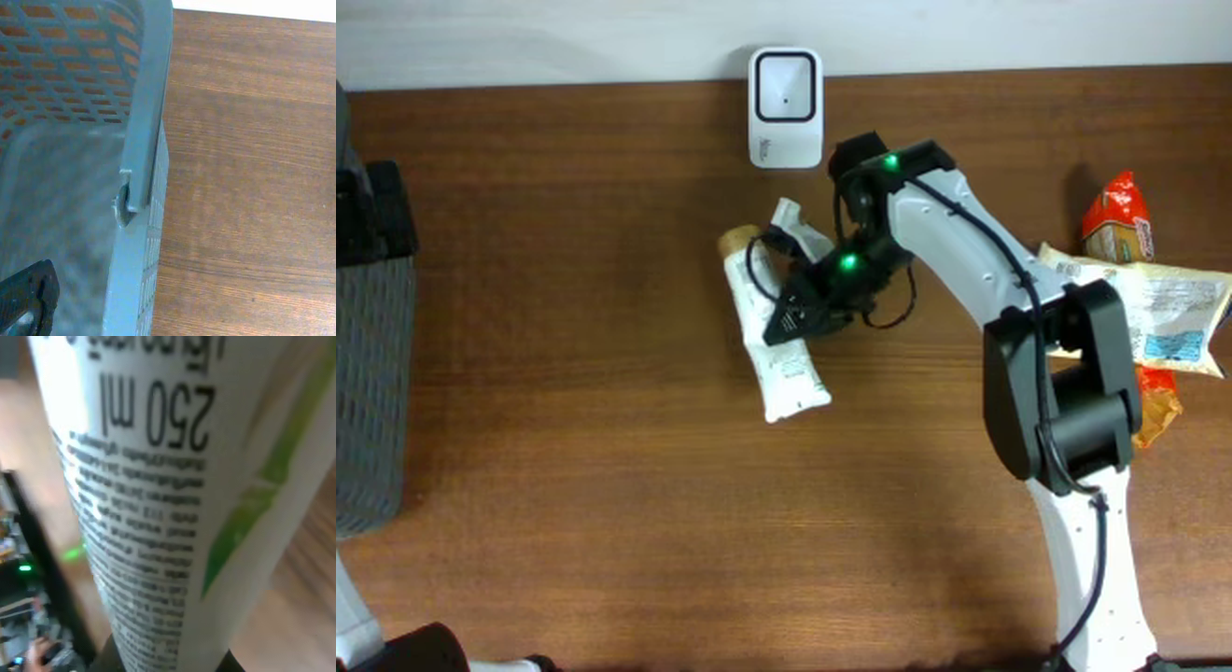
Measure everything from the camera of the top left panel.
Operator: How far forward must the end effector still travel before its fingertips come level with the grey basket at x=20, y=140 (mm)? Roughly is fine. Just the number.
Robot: 326
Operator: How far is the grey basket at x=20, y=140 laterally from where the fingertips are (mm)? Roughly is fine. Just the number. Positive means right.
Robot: -265
